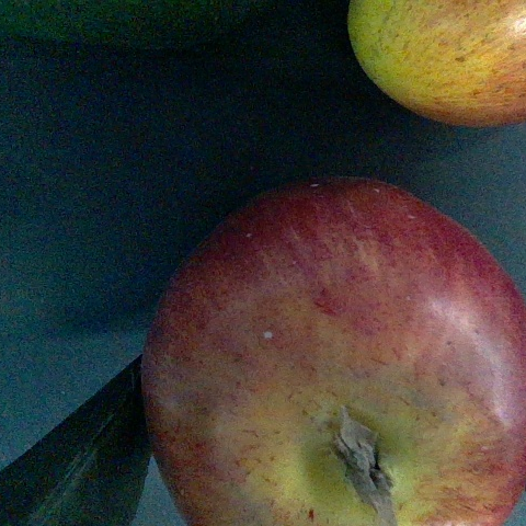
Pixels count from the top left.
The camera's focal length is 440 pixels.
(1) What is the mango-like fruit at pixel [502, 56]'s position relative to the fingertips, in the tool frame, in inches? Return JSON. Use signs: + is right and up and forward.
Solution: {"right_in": 1.2, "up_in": 2.5, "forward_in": 0.4}
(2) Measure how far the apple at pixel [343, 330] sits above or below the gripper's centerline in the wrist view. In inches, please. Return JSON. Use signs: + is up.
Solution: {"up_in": 1.3}
